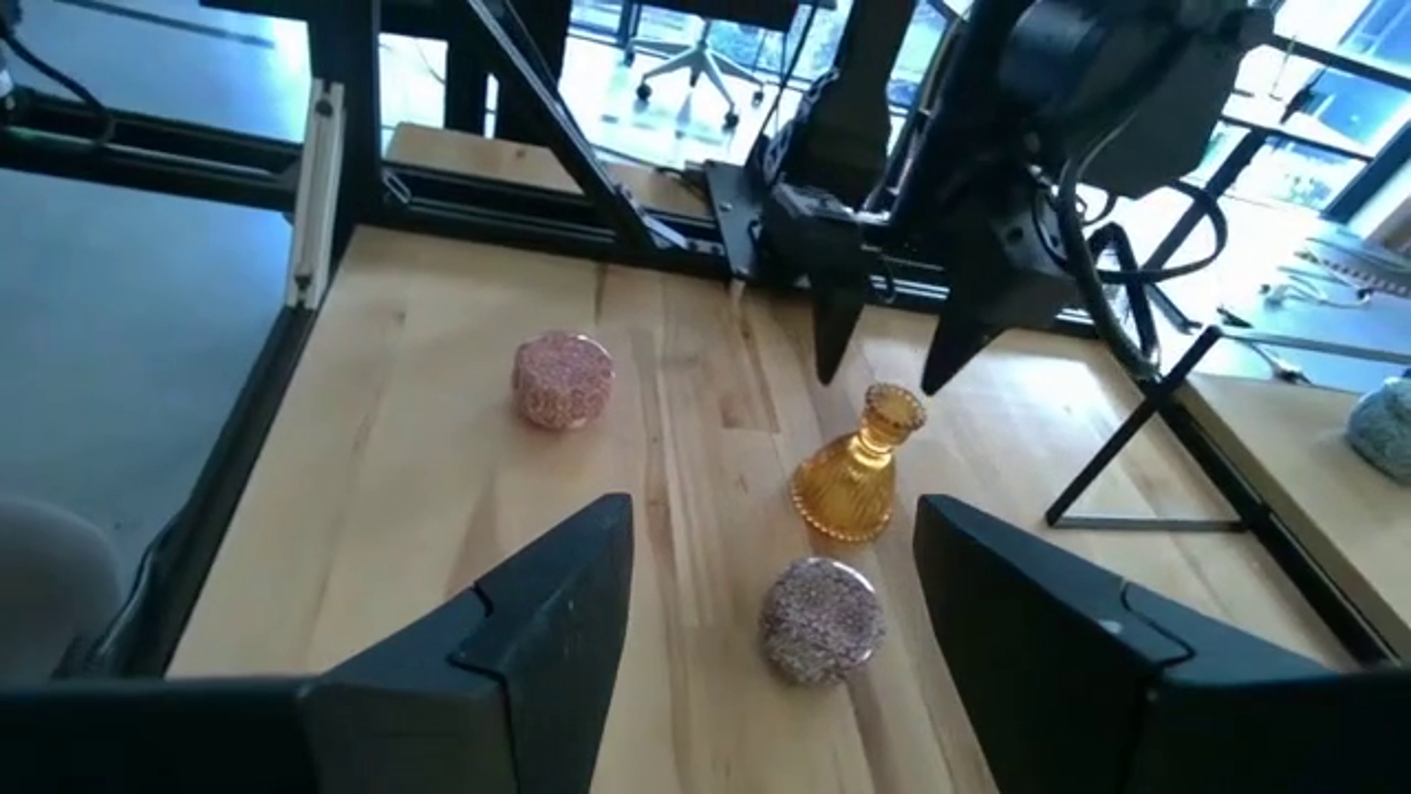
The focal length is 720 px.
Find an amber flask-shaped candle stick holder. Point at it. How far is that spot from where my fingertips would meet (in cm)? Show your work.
Where the fingertips would meet: pixel (788, 519), depth ≈ 10.9 cm
Amber flask-shaped candle stick holder: pixel (845, 477), depth ≈ 45.2 cm
Forward = object depth - fingertip depth = 45.2 - 10.9 = 34.3 cm
Right of the fingertips ≈ 6.9 cm
Down from the fingertips ≈ 3.2 cm
Total distance = √(forward² + right² + down²) = √(34.3² + 6.9² + 3.2²) = 35.1 cm
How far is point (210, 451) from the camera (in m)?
0.413
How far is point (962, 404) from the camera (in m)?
0.602
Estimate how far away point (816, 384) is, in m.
0.565
